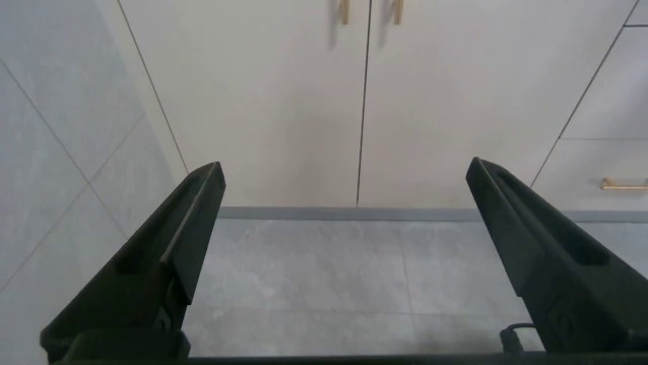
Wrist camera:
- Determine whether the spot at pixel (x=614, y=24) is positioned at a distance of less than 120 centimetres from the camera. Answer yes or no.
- Yes.
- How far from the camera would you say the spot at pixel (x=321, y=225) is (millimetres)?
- Approximately 997 millimetres.
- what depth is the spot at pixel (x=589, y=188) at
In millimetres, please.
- Approximately 815 millimetres.
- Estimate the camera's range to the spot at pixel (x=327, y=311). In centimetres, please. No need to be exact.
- Approximately 80 centimetres.
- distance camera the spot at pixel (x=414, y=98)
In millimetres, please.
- Approximately 642 millimetres.
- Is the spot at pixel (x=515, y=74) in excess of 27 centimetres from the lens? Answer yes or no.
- Yes.
